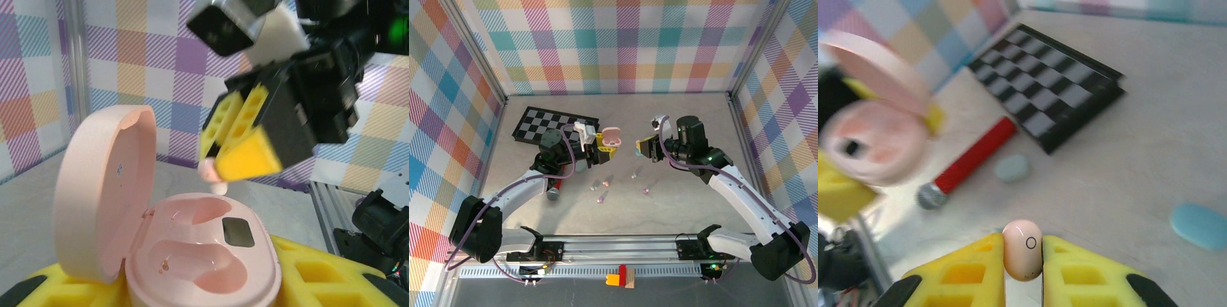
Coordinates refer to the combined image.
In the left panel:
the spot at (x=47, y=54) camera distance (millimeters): 644
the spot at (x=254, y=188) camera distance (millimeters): 669
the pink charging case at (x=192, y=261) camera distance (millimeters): 65
